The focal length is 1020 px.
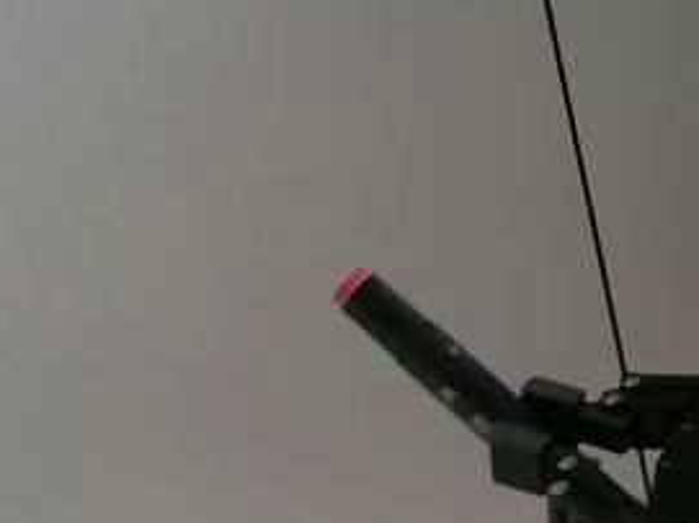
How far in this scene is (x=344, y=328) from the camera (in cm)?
46.0

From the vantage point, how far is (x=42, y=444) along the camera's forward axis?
409 mm

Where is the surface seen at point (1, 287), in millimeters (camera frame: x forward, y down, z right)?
(398, 11, -132)

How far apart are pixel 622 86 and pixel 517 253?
0.331 ft

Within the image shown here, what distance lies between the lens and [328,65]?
0.447m

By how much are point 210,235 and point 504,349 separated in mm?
158

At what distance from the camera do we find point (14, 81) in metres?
0.396

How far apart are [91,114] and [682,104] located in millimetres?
297

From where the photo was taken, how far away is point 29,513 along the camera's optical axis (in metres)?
0.408

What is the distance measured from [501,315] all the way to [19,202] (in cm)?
22.5

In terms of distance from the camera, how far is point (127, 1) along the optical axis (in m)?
0.410

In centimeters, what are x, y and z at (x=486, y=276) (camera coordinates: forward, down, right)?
(48.9, 0.8, 6.6)

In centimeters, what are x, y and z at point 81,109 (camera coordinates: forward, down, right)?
(40.6, -5.7, -10.1)

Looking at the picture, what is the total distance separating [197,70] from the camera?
1.389 ft

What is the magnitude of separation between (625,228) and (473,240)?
9.1cm

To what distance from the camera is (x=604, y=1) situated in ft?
1.653

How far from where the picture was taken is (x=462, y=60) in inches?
18.63

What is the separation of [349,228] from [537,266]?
10.4 cm
